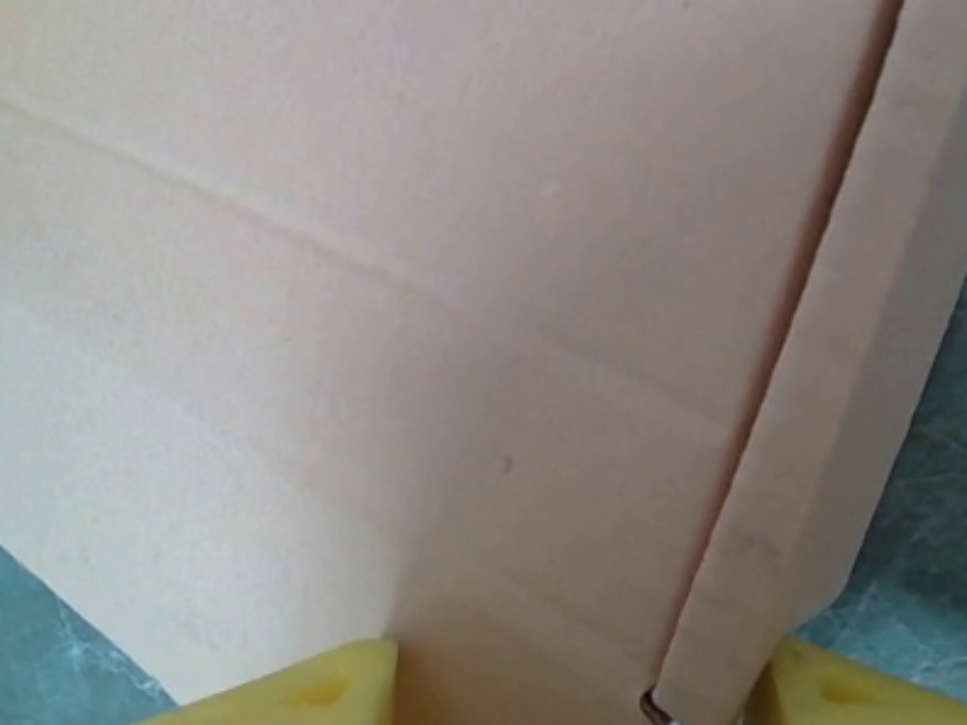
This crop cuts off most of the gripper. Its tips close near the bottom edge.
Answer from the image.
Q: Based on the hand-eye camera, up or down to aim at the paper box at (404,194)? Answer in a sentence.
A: As shown by the wrist cam, the gripper reaches the paper box at (404,194) in aim by moving up.
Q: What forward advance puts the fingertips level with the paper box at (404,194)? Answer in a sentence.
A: The approach depth from the fingertips to the paper box at (404,194) is about 22 mm.
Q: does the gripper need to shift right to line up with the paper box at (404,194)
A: nope
